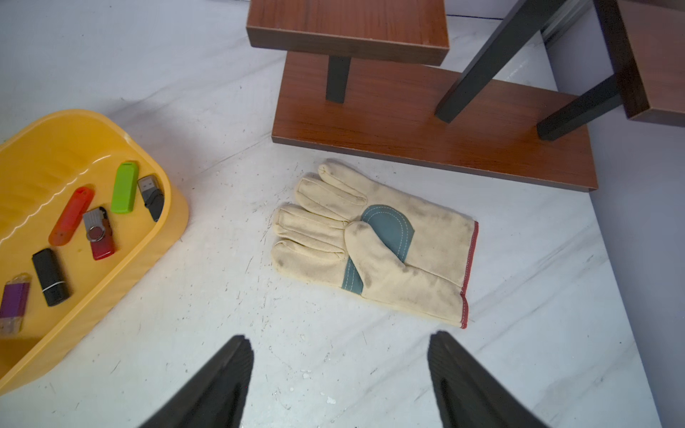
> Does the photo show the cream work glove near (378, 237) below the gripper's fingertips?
no
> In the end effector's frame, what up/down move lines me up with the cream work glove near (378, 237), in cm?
7.4cm down
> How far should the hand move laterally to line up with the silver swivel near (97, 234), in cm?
26.4cm left
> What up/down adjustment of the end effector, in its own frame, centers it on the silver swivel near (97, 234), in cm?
5.0cm down
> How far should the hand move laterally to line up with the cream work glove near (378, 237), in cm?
4.8cm right
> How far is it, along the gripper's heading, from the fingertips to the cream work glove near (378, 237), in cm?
about 19.1cm
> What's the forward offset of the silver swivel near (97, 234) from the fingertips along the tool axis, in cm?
about 15.7cm
